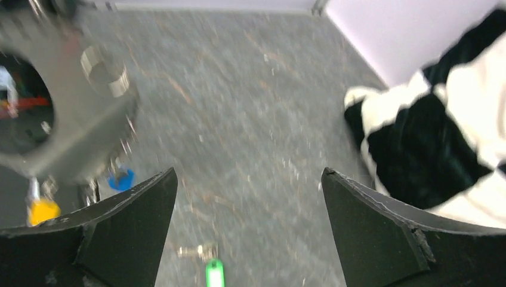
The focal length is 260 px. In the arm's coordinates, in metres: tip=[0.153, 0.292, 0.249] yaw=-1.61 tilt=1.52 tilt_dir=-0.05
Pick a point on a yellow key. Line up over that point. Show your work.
Yellow key: at (45, 208)
Going straight down, the gripper lands at: (199, 261)
Offset right in the image ≈ -0.194 m
Offset up in the image ≈ 0.044 m
Image right, in the arm's axes = (cos(yaw), sin(yaw)) = (cos(-1.61), sin(-1.61)) = (-0.039, -0.999)
Image up, in the arm's axes = (-sin(yaw), cos(yaw)) = (0.999, -0.039)
Move = offset right × image right + offset up × image up = -0.194 × (-0.039, -0.999) + 0.044 × (0.999, -0.039) = (0.052, 0.192) m
Goal = tip + move = (0.153, 0.292) + (0.052, 0.192) = (0.205, 0.484) m
Length of the move = √(0.052² + 0.192²) = 0.199 m
Lined up before moving (within 0.02 m)? 0.199 ≥ 0.02, so no
